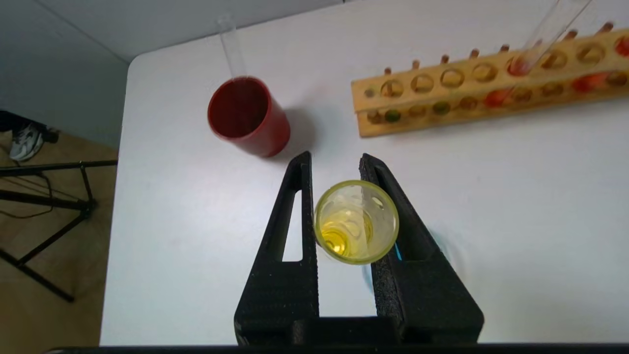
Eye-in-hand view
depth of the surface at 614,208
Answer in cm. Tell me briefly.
The range from the camera to the surface at 614,208 is 32.9 centimeters.
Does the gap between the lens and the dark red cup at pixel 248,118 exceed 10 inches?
Yes
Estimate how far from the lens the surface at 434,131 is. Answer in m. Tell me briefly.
The depth of the surface at 434,131 is 0.399 meters.
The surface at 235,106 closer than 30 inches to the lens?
Yes
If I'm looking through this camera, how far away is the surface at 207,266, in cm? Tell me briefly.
From where the picture was taken, the surface at 207,266 is about 43.1 centimeters away.
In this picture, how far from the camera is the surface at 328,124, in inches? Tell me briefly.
From where the picture was taken, the surface at 328,124 is about 17.3 inches away.
